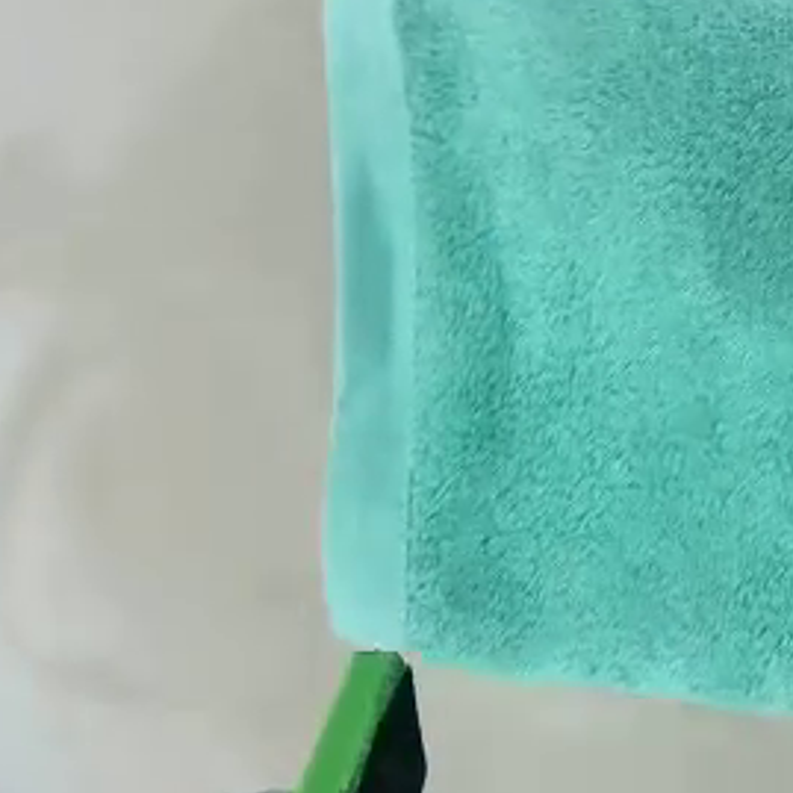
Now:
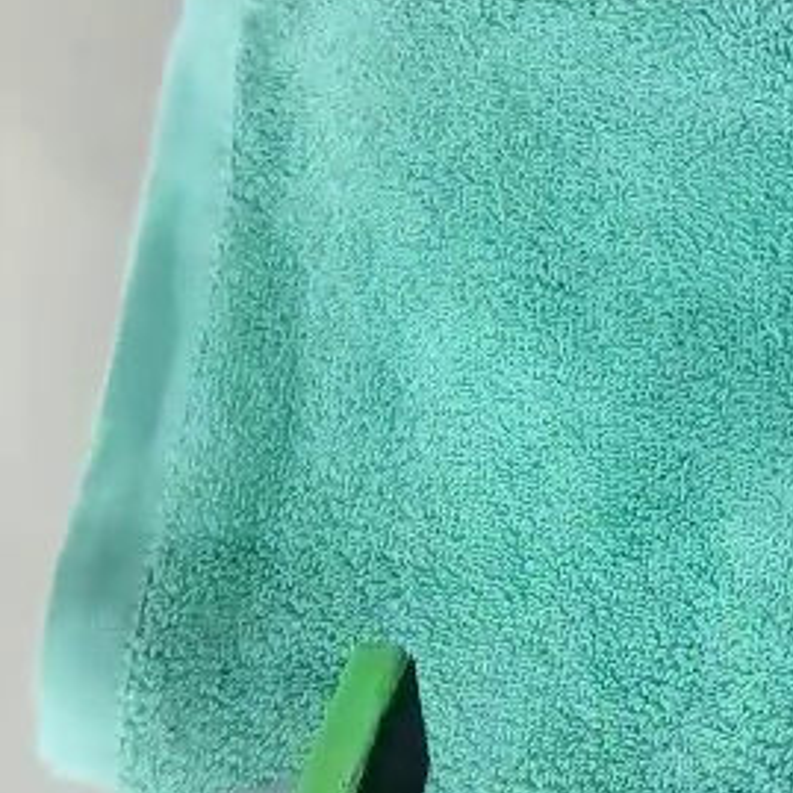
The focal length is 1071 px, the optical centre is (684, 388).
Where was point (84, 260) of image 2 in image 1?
out of view
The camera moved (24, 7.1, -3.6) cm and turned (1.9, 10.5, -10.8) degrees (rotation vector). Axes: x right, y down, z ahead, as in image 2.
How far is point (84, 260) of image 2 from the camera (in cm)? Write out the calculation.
Same point in image 1: out of view, so can't triangulate
Depth by eye ≈ 26.5 cm
